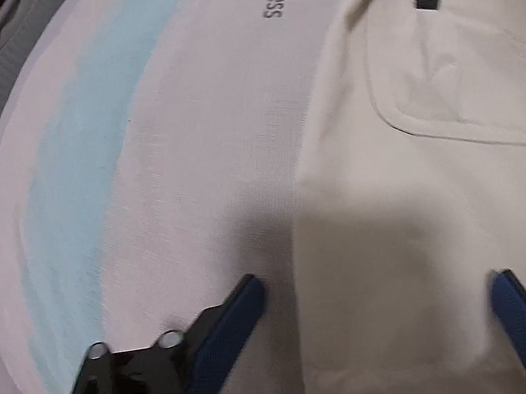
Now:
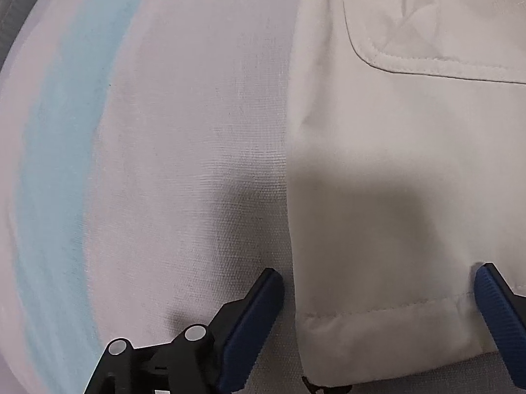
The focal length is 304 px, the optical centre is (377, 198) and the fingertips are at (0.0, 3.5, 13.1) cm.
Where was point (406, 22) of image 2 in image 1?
[428, 83]
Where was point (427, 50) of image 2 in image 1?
[448, 113]
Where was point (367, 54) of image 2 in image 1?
[388, 114]
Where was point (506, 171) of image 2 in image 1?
[517, 235]
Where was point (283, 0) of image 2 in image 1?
[305, 51]
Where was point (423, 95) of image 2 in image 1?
[442, 159]
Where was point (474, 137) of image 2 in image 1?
[488, 202]
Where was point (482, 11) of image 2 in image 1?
[501, 70]
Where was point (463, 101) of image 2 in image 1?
[481, 165]
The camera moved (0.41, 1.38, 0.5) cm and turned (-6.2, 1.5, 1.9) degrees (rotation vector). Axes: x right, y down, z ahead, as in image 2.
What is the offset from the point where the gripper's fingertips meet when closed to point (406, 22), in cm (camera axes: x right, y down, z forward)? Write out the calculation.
Match in image 1: (428, 83)
Lens distortion: too large to triangulate
Depth ~ 14.8 cm
Right of the camera ~ 1.6 cm
Down from the camera ~ -9.8 cm
Offset = (right, down, depth) - fingertips = (1.6, -9.8, 14.8) - (0.0, 3.5, 13.1) = (1.6, -13.3, 1.7) cm
Would the fingertips close on that exact spot? no
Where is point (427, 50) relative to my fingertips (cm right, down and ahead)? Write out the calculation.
Match in image 1: (448, 113)
Lens distortion: too large to triangulate
Depth ~ 14.6 cm
Right of the camera ~ 2.7 cm
Down from the camera ~ -7.9 cm
Offset = (right, down, depth) - fingertips = (2.7, -7.9, 14.6) - (0.0, 3.5, 13.1) = (2.7, -11.4, 1.5) cm
Would the fingertips close on that exact spot? no
